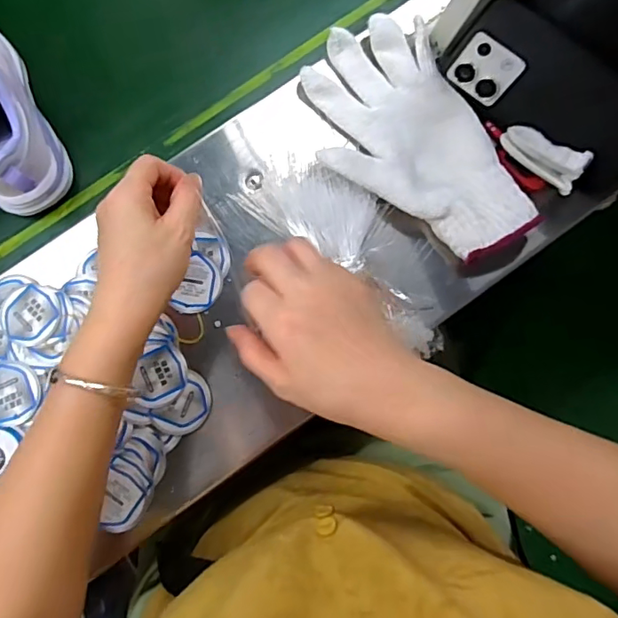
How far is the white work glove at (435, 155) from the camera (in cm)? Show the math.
Edge pixels: (335, 27), (478, 260)
Physical span ≈ 22.0 cm
Span in pixels = sqrt((478 - 335)^2 + (260 - 27)^2) = 273 px
Focal length ≈ 530 px
Distance = focal length * physical span / span in pixels = 530 * 22.0 / 273 = 42.7 cm
